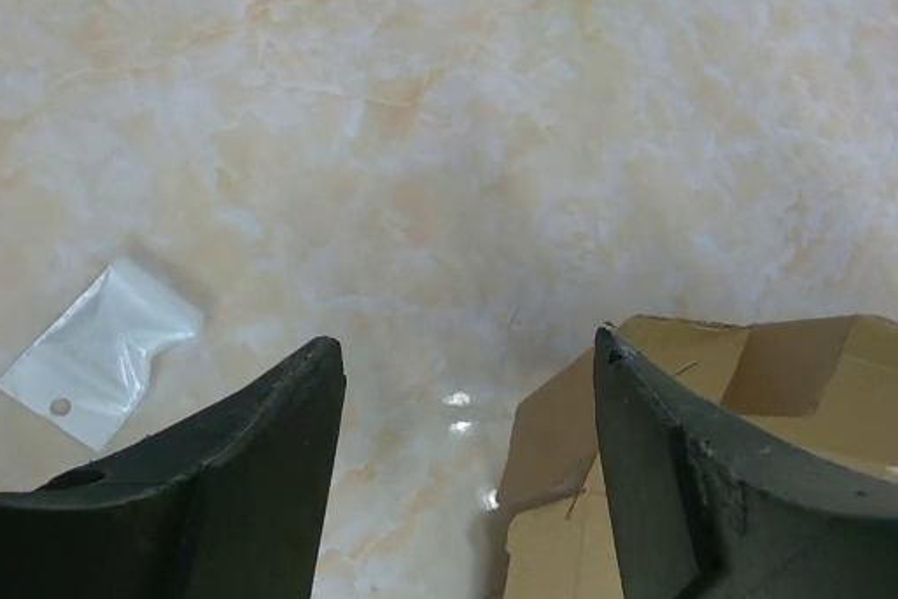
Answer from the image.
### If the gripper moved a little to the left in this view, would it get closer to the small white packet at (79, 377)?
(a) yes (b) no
a

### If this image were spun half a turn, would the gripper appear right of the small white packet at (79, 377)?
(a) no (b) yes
a

